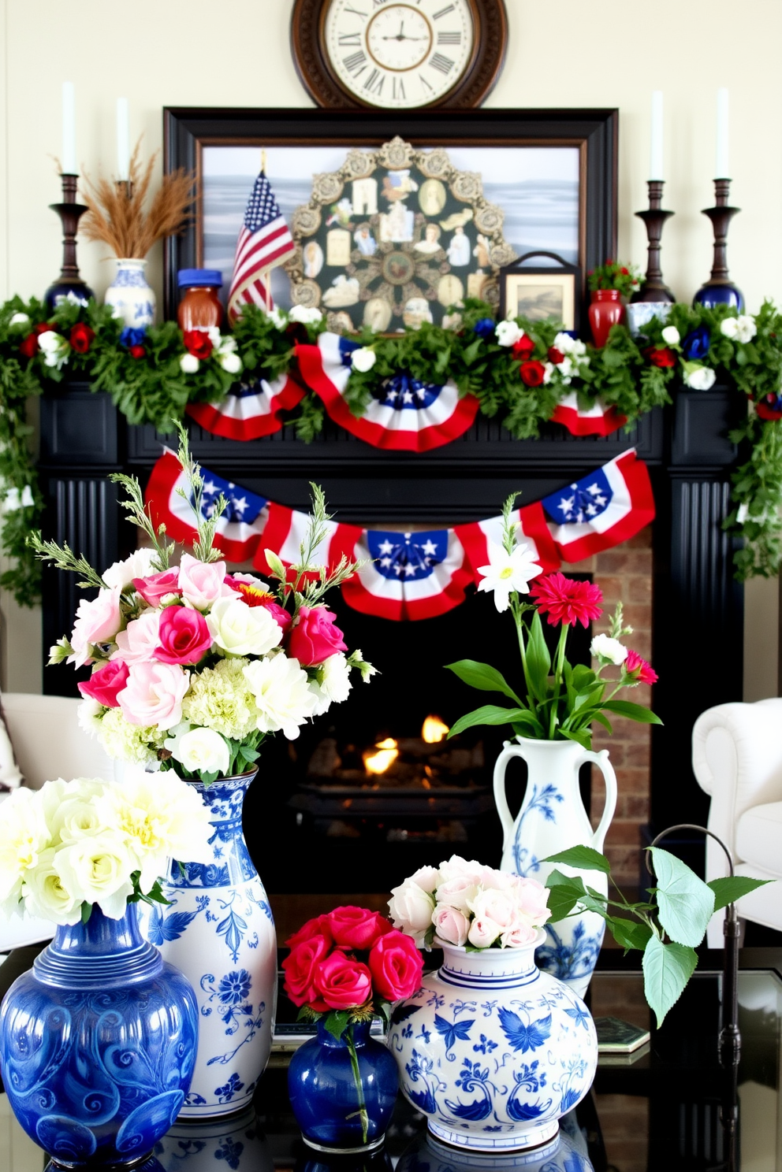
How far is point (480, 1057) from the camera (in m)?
1.08
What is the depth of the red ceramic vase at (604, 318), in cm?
306.6
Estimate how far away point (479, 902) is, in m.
1.13
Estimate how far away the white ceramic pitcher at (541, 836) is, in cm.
135.6
